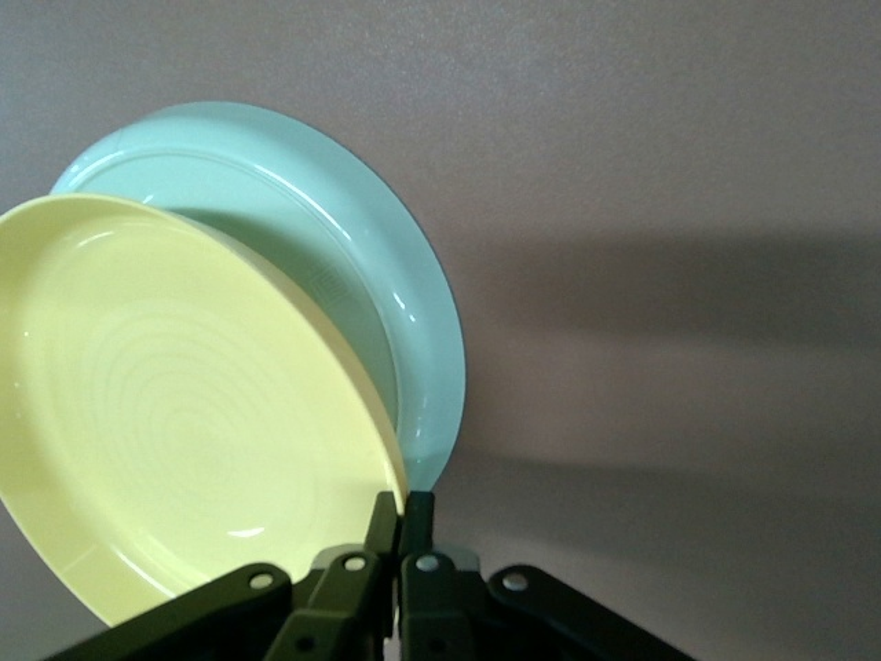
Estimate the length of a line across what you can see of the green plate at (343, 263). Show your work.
Physical size ≈ 14.5 cm
Opposite edges: (139, 121), (464, 388)
Apparent size = √((464 - 139)² + (388 - 121)²) = 421 px
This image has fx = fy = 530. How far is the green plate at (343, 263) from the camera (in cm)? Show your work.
Distance = focal length × physical size / apparent size = 530 × 14.5 / 421 = 18.3 cm
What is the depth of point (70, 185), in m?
0.195
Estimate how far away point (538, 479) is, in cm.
19.1
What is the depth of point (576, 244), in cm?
16.3
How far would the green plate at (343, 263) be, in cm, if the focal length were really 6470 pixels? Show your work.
Distance = focal length × physical size / apparent size = 6470 × 14.5 / 421 = 222.8 cm
